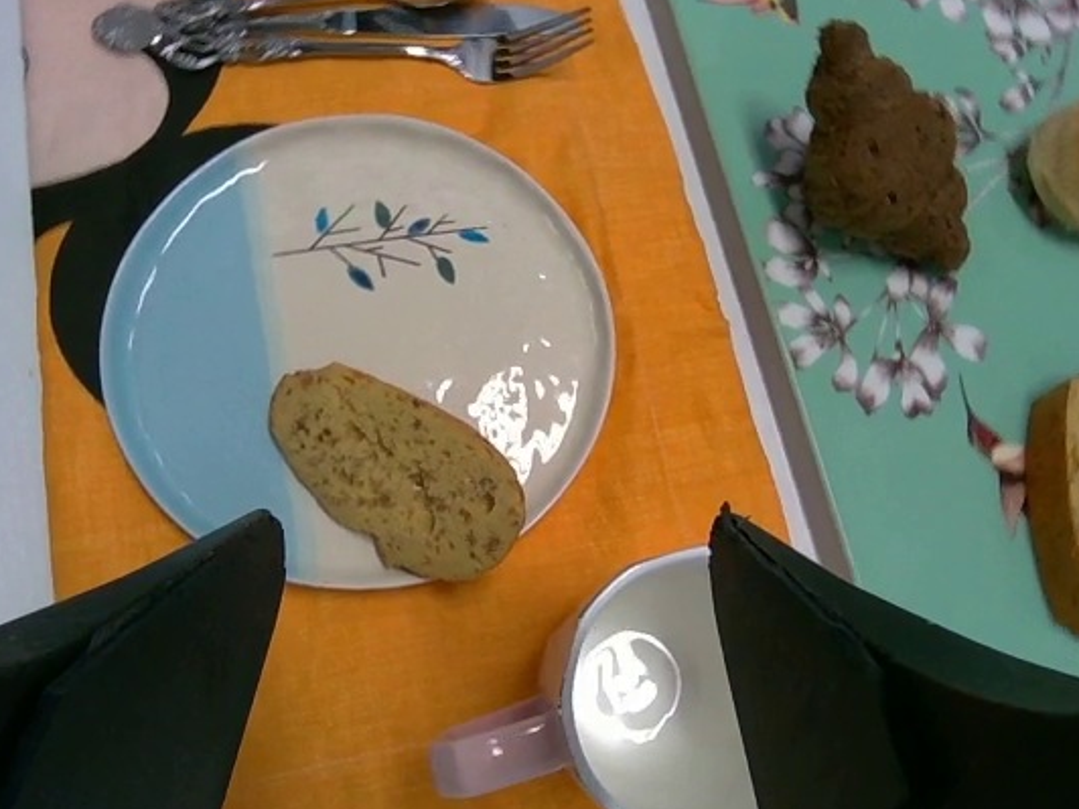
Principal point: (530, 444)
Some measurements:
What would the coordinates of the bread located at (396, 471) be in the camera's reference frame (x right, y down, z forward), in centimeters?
(-5.0, 1.0, 29.7)
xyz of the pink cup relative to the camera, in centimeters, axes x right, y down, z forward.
(3.9, 10.2, 30.4)
